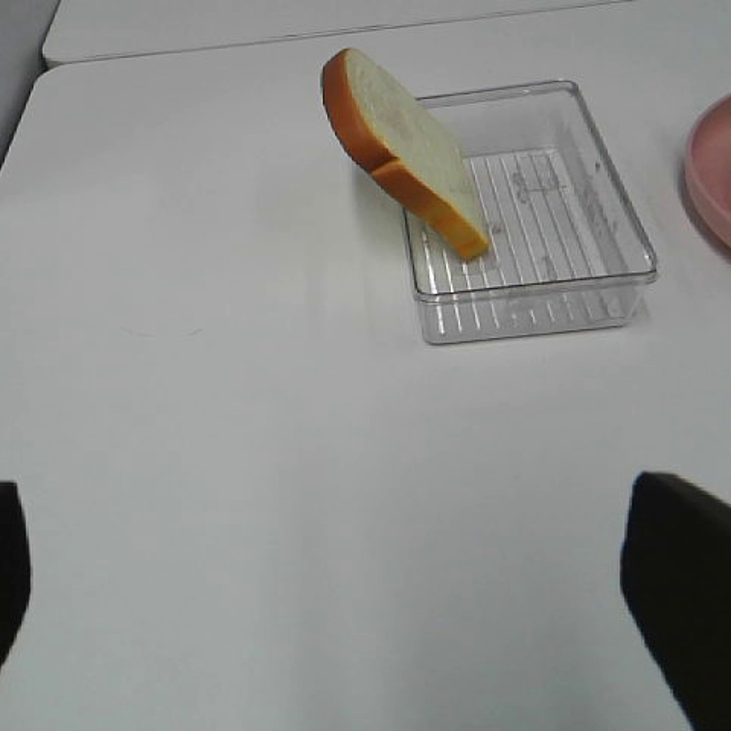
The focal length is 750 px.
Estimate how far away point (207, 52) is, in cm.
68.6
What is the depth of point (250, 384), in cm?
44.2
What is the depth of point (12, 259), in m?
0.532
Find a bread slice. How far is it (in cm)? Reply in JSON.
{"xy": [386, 130], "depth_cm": 43.3}
